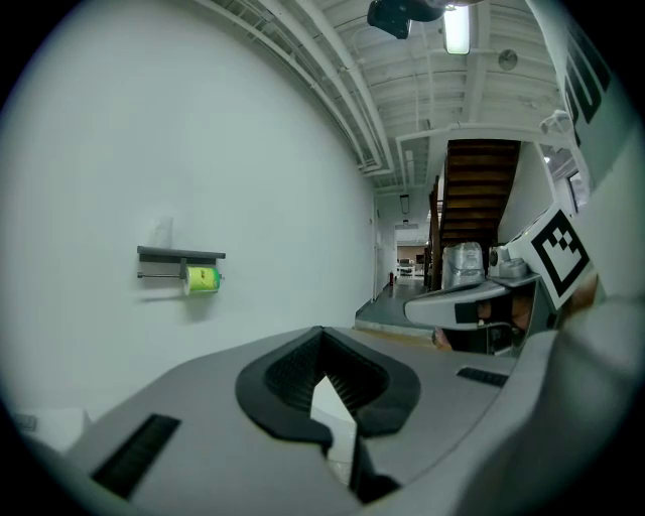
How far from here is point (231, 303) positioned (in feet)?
1.969

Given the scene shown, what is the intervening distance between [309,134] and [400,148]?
1.422 m

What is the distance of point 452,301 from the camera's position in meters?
0.093

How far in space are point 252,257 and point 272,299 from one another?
266 mm

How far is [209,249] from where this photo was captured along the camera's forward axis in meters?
0.524

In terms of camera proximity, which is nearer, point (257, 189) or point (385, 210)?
point (257, 189)

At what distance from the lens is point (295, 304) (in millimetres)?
967

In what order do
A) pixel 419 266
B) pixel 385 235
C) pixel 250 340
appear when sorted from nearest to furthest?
1. pixel 250 340
2. pixel 385 235
3. pixel 419 266

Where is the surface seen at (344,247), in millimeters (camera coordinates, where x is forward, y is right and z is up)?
(1624, 226, 103)

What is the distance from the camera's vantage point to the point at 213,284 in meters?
0.444

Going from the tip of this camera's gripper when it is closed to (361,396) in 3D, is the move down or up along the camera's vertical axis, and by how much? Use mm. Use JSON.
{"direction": "down", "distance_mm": 23}

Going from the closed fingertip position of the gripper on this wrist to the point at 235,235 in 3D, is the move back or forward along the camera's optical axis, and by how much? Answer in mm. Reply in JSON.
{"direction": "forward", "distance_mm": 512}

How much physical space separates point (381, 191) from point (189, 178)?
3.554 meters

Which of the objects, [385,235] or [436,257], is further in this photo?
[385,235]

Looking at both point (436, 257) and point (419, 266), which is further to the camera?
point (419, 266)

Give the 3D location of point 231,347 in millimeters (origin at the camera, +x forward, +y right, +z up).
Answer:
(577, -422, -416)

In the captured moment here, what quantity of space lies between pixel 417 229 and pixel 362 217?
9.288 feet

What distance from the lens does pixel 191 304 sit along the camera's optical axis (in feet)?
1.497

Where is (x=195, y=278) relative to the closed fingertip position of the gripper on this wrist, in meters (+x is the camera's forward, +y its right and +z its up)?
(0.282, -0.410, -0.015)

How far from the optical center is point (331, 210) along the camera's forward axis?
54.48 inches

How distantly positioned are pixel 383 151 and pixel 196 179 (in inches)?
90.91

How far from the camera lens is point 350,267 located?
5.824 feet

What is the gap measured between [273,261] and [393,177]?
2.967 metres

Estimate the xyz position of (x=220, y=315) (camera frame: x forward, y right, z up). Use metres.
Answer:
(0.551, -0.437, -0.252)

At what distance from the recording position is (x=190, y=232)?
459mm

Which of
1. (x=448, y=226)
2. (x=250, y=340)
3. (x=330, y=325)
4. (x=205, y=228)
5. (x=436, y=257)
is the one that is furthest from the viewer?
(x=436, y=257)

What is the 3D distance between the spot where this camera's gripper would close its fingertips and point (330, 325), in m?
1.379
